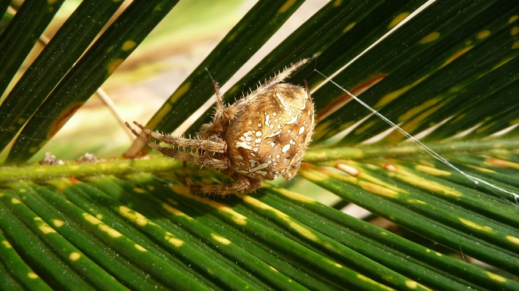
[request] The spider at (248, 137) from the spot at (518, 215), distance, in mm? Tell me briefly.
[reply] distance from the spider at (248, 137) to the spot at (518, 215) is roughly 35mm
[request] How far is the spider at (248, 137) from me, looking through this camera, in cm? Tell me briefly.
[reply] From the lens, the spider at (248, 137) is about 6.5cm away.
